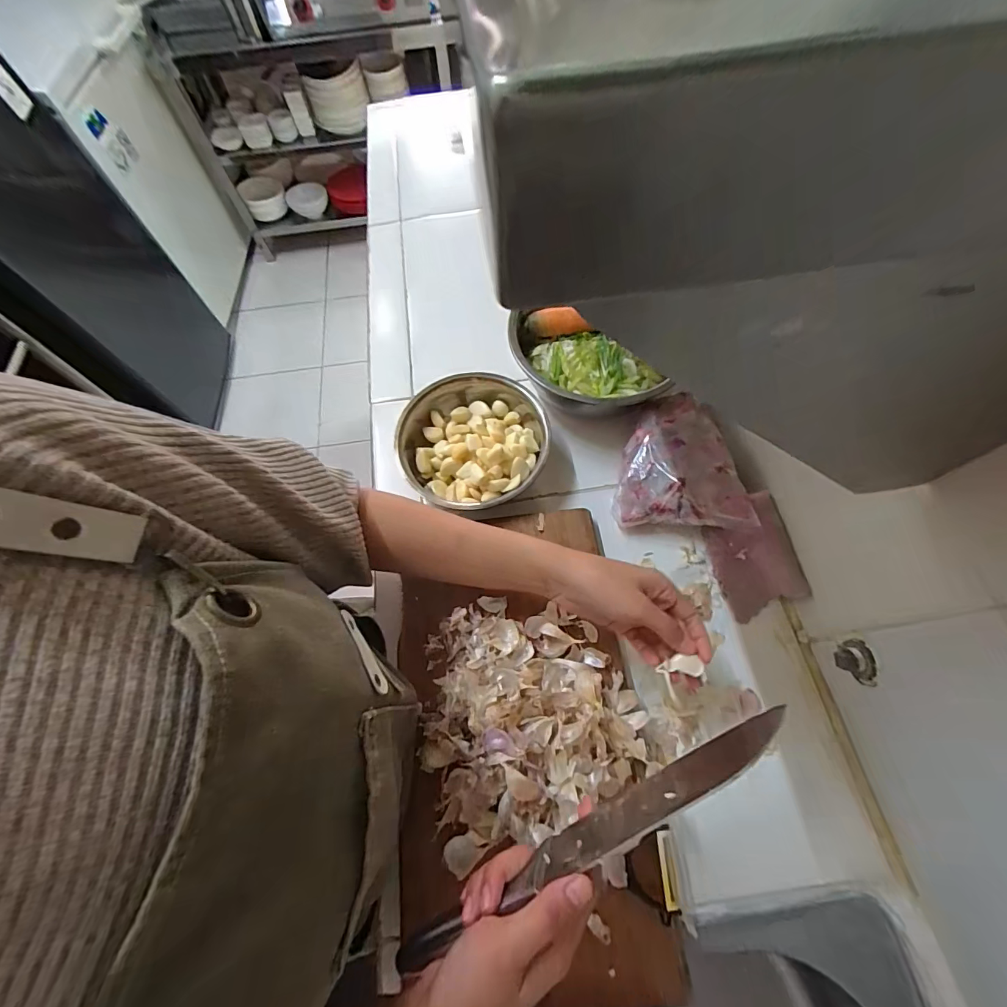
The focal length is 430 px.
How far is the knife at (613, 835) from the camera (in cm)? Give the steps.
Edge pixels: (398, 952), (777, 730)
Real size across the line of sight: about 27.2 cm
Apparent size = sqrt((777 - 398)^2 + (952 - 730)^2) = 439 px
Depth = focal length * real size / apparent size = 430 * 27.2 / 439 = 26.6 cm
